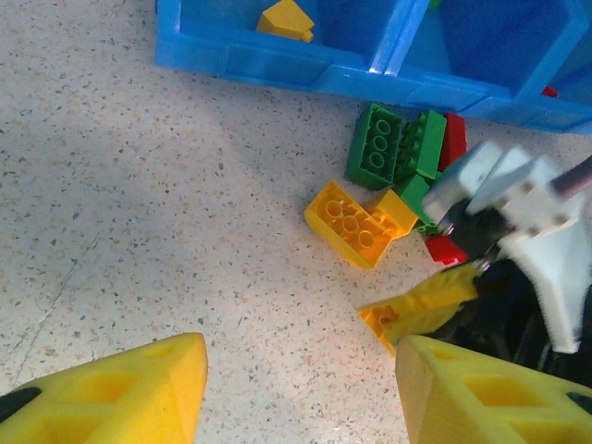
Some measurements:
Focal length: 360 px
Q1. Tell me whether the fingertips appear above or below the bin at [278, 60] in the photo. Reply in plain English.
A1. In the photo, the fingertips are below the bin at [278, 60].

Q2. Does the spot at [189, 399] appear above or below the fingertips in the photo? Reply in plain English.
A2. In the photo, the spot at [189, 399] is below the fingertips.

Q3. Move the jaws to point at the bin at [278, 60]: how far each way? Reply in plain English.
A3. 1.6 cm left and 6.0 cm up.

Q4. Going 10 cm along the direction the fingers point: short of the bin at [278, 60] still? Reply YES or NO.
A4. YES

